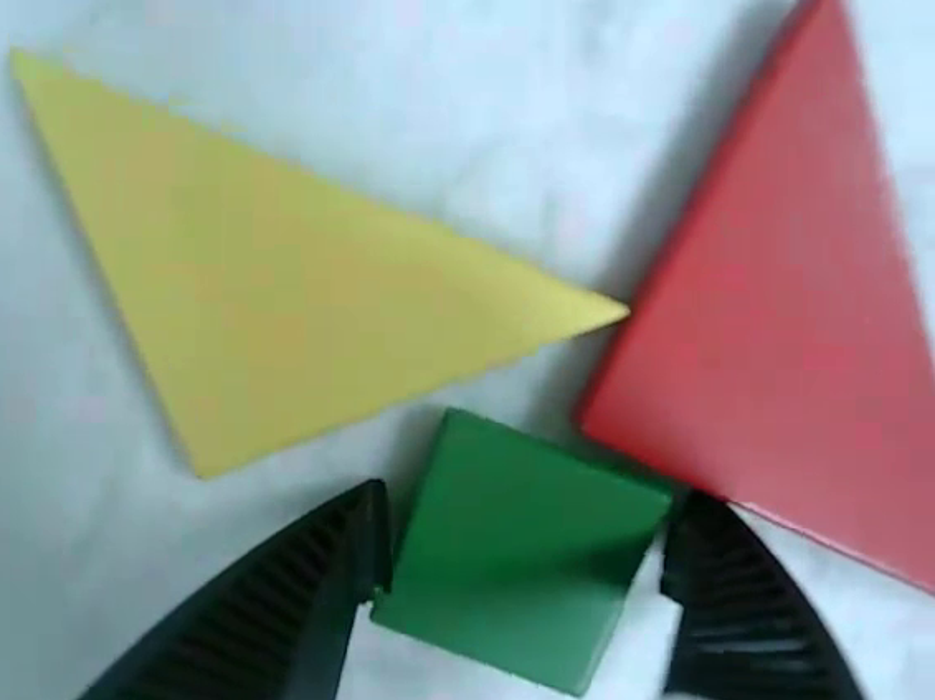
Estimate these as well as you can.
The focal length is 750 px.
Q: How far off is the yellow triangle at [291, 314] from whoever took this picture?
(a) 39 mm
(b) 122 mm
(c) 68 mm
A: b
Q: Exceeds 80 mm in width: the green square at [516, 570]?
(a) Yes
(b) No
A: b
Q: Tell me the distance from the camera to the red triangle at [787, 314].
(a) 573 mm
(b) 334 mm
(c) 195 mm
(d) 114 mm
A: d
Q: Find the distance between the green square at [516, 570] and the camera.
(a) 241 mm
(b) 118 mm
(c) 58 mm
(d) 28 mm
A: b
